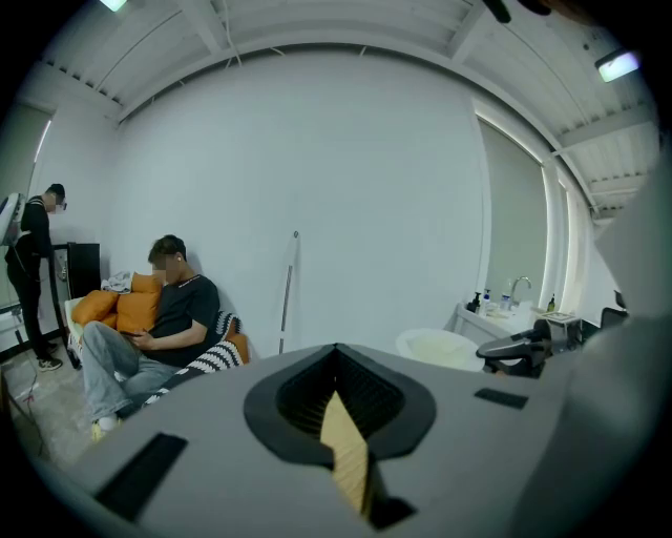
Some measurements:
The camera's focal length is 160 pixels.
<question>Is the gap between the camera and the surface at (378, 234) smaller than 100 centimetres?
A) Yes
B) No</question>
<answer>A</answer>
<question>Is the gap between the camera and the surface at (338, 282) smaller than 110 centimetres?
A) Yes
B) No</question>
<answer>A</answer>
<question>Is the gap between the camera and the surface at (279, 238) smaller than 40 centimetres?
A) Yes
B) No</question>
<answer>B</answer>
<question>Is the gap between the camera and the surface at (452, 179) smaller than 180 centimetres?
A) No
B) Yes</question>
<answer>B</answer>
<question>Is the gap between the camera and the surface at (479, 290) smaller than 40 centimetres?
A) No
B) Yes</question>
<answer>A</answer>
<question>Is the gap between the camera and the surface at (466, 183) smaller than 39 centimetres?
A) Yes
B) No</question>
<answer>B</answer>
